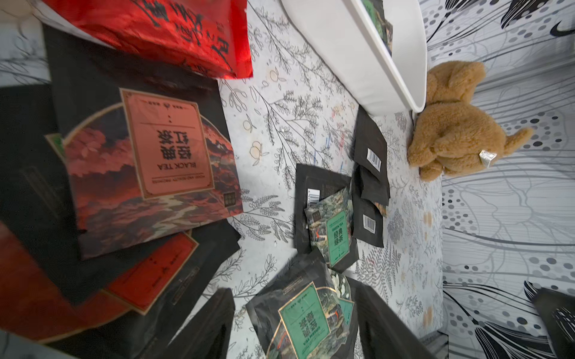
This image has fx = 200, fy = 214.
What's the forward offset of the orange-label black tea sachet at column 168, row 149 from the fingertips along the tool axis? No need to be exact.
About 0.04 metres.
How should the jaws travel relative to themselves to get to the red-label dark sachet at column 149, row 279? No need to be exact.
The red-label dark sachet at column 149, row 279 is 0.07 metres left, 0.00 metres up and 0.00 metres forward.
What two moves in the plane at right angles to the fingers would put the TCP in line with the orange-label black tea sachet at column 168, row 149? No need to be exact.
You'd go 0.07 metres left and 0.05 metres up.
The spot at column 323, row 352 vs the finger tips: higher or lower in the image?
In the image, the spot at column 323, row 352 appears lower than the finger tips.
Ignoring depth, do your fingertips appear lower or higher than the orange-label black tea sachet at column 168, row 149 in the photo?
In the photo, the fingertips appear lower than the orange-label black tea sachet at column 168, row 149.
